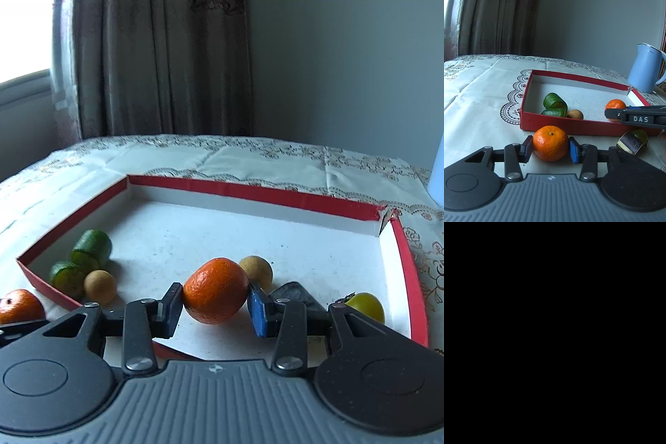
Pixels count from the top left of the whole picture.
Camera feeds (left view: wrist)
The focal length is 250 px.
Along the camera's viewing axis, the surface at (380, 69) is 75.3 cm out.
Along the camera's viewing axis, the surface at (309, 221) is 25.9 cm out.
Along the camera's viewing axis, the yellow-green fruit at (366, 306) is 13.5 cm out.
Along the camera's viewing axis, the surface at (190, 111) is 96.0 cm out.
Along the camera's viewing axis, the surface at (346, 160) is 46.4 cm out.
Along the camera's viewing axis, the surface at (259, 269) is 18.1 cm out.
